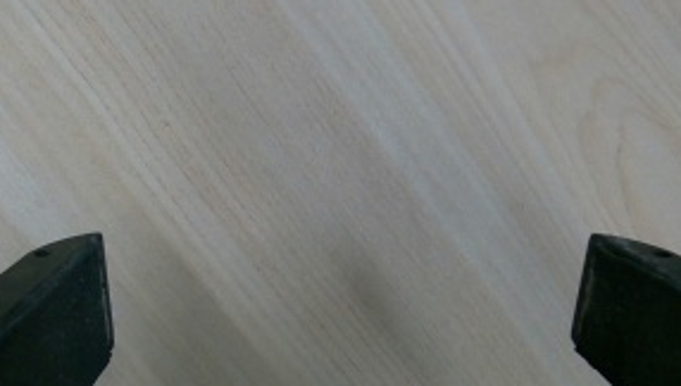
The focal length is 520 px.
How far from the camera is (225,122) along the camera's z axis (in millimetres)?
125

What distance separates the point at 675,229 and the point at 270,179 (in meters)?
0.12

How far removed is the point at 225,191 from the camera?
0.403 ft

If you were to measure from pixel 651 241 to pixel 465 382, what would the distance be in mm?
72

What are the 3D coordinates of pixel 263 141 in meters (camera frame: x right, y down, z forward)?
(-0.019, -0.012, 0.127)

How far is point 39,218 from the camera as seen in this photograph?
0.360 feet

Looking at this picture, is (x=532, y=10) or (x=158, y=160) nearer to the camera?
(x=158, y=160)

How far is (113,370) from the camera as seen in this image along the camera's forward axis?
4.36 inches

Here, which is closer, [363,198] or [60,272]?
[60,272]

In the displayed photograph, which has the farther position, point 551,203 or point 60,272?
point 551,203

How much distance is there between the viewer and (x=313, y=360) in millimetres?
125

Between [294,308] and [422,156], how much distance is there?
0.171 ft

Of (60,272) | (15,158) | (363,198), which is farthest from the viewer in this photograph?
(363,198)

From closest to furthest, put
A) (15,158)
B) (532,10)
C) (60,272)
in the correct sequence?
(60,272), (15,158), (532,10)

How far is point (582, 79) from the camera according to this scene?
157mm

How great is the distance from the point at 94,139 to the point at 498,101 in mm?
106

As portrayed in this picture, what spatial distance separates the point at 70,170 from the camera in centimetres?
11.3

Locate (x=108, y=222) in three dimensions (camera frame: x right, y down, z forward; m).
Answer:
(-0.053, 0.007, 0.114)

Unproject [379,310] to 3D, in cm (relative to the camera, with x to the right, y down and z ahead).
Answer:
(1.0, 3.0, 13.2)

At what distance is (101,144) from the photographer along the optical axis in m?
0.12

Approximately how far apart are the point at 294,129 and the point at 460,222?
51 mm

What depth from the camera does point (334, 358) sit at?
127 millimetres

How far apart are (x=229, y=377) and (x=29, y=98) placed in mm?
79
